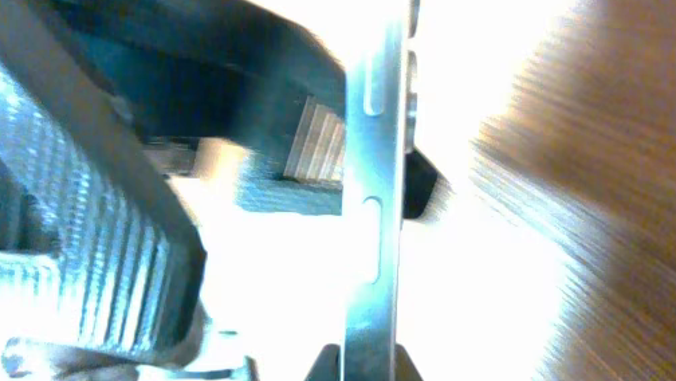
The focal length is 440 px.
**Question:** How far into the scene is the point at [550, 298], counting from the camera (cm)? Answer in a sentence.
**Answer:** The depth at the point at [550, 298] is 10.9 centimetres.

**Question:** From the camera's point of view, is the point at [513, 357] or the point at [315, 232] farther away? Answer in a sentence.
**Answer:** Between the point at [513, 357] and the point at [315, 232], the one that lies farther from the camera is the point at [315, 232].

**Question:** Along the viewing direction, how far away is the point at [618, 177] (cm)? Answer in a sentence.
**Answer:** The z-distance from the camera to the point at [618, 177] is 9.4 centimetres.

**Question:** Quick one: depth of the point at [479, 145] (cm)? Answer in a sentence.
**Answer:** The distance from the camera to the point at [479, 145] is 14.1 centimetres.

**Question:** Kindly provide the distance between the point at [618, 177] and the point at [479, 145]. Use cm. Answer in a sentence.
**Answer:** Measured point to point, the point at [618, 177] and the point at [479, 145] are 5.2 centimetres apart.

